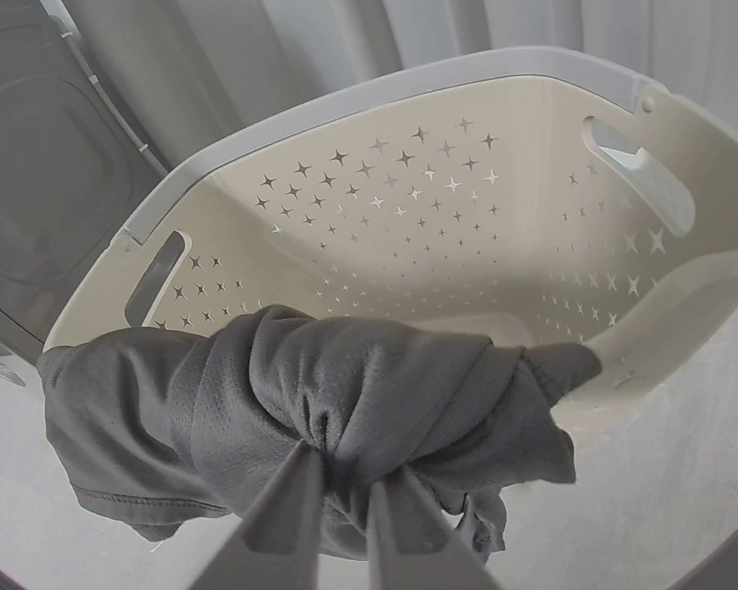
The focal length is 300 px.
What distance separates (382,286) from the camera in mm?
405

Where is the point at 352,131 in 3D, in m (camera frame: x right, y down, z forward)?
(-0.012, -0.148, 0.249)

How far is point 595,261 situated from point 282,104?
0.596 m

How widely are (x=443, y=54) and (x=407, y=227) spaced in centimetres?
38.4

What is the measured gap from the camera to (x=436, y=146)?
25.6cm

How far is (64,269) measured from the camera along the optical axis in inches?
10.65

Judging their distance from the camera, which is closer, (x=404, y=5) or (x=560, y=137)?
(x=560, y=137)

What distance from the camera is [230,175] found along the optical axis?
278 mm

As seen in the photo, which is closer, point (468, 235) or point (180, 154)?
point (468, 235)

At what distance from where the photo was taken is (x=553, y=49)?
163mm

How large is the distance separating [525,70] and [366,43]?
372mm

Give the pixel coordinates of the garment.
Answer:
[301, 405]

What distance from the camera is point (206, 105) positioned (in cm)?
50.6

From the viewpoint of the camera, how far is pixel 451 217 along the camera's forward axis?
31.4cm

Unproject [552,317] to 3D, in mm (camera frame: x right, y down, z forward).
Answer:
(209, 26, 317)

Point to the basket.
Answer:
[683, 302]

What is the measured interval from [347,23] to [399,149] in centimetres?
35.4

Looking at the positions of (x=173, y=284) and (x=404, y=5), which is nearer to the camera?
(x=173, y=284)

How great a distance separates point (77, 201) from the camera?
292 mm
